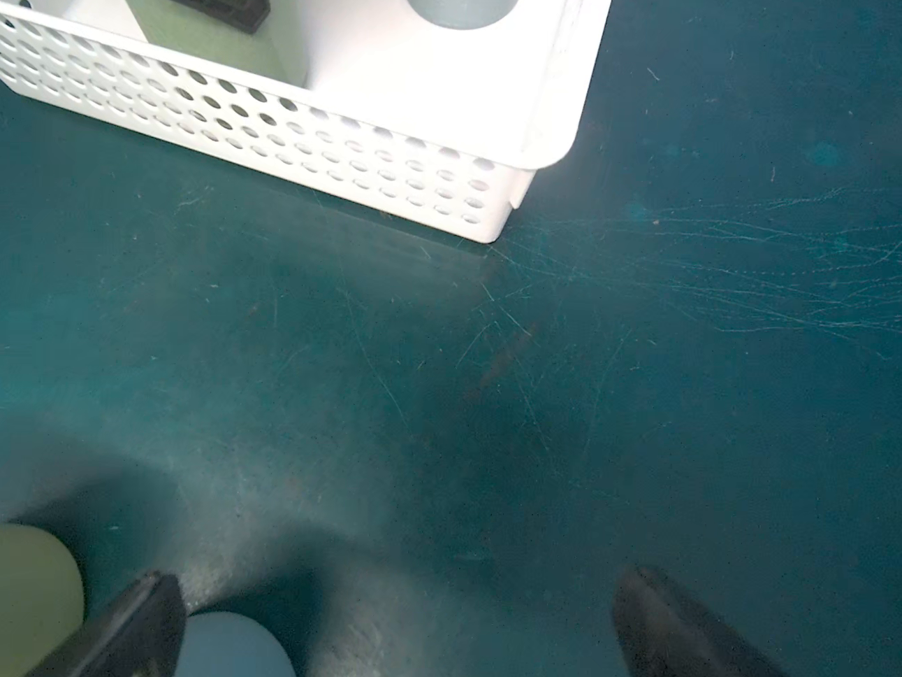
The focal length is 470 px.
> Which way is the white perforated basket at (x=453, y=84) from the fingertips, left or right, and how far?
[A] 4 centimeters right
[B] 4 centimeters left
A
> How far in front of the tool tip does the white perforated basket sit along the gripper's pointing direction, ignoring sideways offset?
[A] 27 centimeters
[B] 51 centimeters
A
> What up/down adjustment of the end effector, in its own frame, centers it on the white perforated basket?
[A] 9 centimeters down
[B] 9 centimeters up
B
